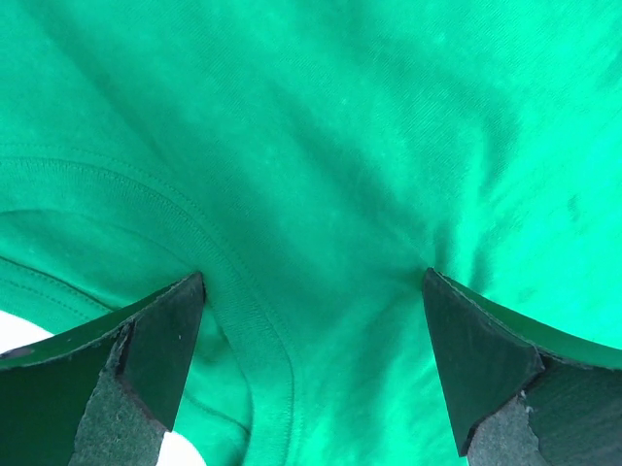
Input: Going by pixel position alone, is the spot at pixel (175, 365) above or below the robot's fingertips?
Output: below
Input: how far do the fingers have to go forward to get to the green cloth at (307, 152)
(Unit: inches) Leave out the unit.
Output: 1.0
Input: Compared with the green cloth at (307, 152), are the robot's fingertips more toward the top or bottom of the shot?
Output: bottom
